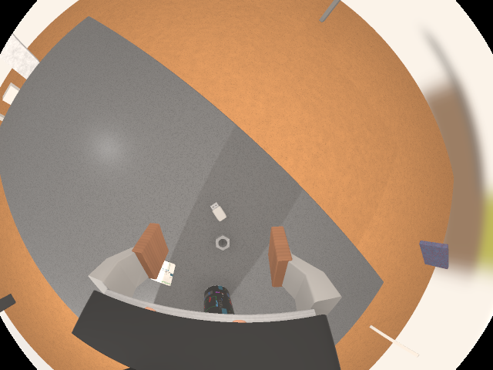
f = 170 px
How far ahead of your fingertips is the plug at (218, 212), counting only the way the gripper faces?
18.5 cm.

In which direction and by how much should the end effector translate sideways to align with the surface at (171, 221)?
12.1 cm to the left.

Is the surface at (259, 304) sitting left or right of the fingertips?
Right.

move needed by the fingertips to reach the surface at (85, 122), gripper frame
35.7 cm to the left; 9.6 cm up; 22.7 cm forward.

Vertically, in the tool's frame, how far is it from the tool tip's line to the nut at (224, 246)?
16.2 cm down.

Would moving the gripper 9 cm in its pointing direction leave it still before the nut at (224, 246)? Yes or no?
Yes.

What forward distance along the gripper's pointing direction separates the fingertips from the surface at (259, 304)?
10.4 cm.

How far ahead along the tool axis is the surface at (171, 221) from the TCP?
16.8 cm.

